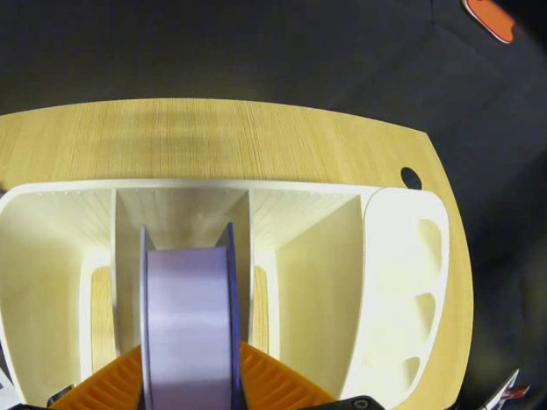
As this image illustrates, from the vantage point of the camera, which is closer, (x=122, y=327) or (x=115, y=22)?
(x=122, y=327)

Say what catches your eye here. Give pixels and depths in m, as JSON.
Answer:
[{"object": "bookshelf", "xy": [395, 293], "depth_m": 0.188}]

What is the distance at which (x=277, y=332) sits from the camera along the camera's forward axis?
29.7 centimetres

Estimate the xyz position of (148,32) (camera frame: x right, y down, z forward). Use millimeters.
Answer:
(-120, -238, 248)

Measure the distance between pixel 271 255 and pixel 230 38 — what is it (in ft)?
1.003

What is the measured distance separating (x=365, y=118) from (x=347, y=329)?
1.533 ft

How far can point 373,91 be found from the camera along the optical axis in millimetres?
437

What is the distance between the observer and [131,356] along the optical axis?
3.92 inches

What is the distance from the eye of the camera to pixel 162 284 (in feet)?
0.338

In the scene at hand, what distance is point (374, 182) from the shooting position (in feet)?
1.508

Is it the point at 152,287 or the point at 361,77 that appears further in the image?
the point at 361,77

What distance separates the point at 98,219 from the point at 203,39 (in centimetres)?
27.4

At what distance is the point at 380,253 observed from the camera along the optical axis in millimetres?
190

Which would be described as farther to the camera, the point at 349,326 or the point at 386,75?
the point at 386,75

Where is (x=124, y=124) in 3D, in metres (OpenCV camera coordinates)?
(-0.210, -0.143, 0.359)

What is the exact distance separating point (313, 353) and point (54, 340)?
0.830ft

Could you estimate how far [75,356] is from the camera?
21.1 centimetres

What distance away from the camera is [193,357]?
90 mm
